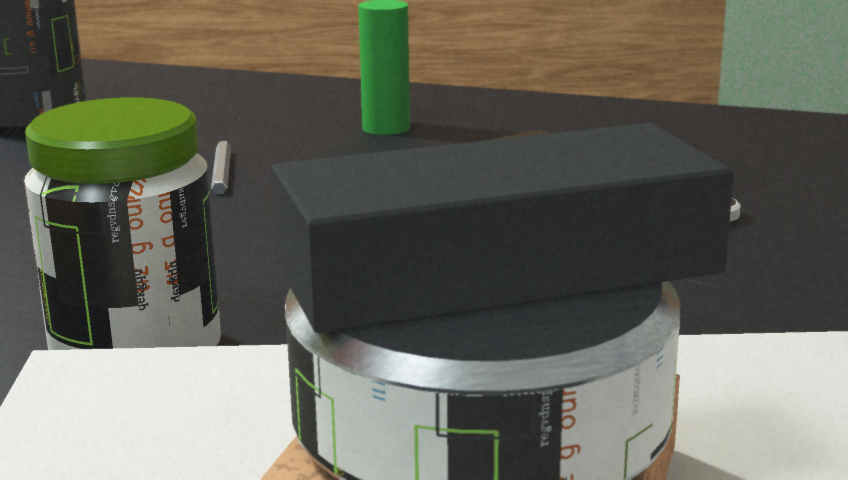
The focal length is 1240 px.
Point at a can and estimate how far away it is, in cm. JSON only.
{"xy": [491, 390], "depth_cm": 23.0}
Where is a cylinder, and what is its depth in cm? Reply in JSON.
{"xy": [384, 66], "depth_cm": 72.4}
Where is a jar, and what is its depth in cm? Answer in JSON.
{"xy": [122, 226], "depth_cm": 42.5}
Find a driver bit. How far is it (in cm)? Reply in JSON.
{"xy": [221, 168], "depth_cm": 66.2}
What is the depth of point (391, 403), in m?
0.24
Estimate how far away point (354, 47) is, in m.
3.10
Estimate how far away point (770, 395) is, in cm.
33.4
